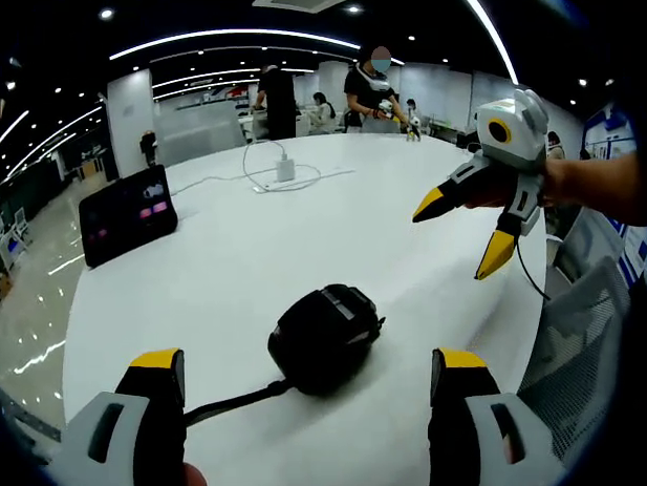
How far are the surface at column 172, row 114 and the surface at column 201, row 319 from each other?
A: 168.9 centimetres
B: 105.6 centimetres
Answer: B
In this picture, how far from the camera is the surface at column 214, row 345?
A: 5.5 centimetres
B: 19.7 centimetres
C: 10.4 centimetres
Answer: B
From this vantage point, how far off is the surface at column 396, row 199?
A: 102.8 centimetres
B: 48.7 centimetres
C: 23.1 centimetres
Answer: B
